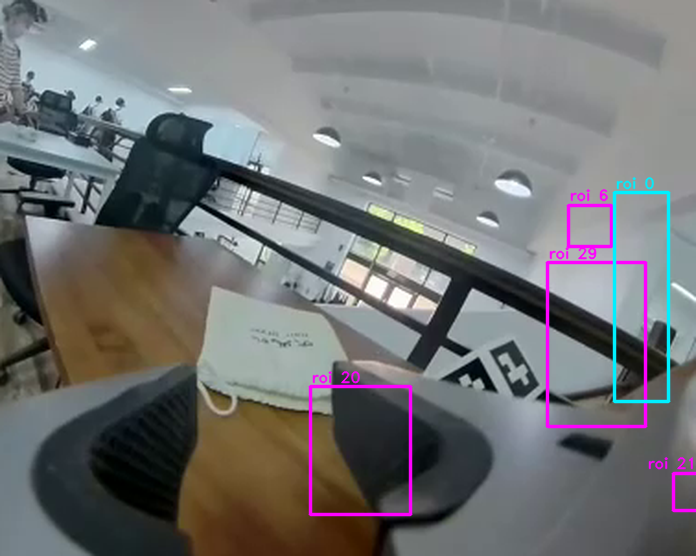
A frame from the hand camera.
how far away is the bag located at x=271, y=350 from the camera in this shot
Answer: 450 mm or so.
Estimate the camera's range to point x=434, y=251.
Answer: The camera is 772 mm from point x=434, y=251.
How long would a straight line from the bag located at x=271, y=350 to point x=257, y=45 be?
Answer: Looks like 5570 mm.
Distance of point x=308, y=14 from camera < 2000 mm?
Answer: nope
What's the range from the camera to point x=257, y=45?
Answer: The depth is 3748 mm.
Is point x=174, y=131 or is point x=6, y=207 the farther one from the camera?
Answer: Point x=6, y=207, by depth.
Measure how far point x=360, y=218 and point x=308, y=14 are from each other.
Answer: ~4276 mm
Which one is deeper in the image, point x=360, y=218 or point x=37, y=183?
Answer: My answer is point x=37, y=183.
